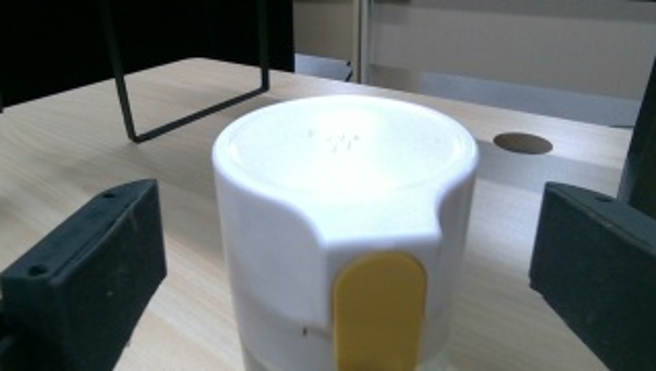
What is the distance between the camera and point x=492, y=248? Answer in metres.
Somewhere near 0.312 metres.

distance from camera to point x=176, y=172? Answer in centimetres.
Looks like 40.3 centimetres.

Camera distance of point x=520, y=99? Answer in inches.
61.0 inches, roughly.

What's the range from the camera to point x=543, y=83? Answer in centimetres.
Somewhere near 145.1 centimetres.

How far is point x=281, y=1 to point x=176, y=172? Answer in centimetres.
About 107.7 centimetres, straight-line.

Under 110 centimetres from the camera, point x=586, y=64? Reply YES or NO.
NO

